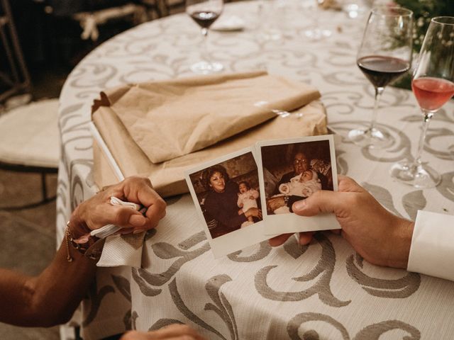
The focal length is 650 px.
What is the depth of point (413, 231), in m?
0.738
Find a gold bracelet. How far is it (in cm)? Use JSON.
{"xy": [84, 247], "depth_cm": 84.2}
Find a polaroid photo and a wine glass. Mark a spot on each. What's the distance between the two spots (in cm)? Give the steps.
Polaroid photo: pixel (228, 201), depth ≈ 77.3 cm
Wine glass: pixel (384, 61), depth ≈ 95.4 cm
Difference across the image ≈ 30.1 cm
Depth difference = 95.4 − 77.3 = 18.1 cm
Straight-line distance = √(difference across the image² + depth difference²) = √(30.1² + 18.1²) = 35.1 cm
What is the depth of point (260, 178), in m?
0.777
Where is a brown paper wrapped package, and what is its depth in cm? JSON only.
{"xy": [171, 125], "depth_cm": 88.7}
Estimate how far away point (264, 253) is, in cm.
76.0
